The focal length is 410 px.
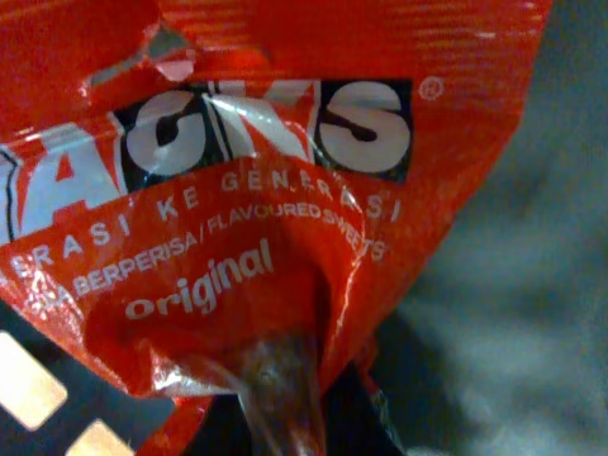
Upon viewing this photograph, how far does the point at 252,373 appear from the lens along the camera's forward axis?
0.211ft

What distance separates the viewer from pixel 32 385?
0.105 m

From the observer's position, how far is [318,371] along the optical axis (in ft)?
0.209

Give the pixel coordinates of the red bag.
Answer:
[243,190]

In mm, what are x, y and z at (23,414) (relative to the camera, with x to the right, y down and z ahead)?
(-71, 47, 101)

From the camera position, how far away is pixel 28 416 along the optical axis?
3.98 inches

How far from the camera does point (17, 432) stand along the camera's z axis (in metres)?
0.098

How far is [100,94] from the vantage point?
2.91 inches

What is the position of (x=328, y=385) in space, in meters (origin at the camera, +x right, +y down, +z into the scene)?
(0.004, 0.024, 0.063)

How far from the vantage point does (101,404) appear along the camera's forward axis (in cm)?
11.2

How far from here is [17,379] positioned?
0.339ft
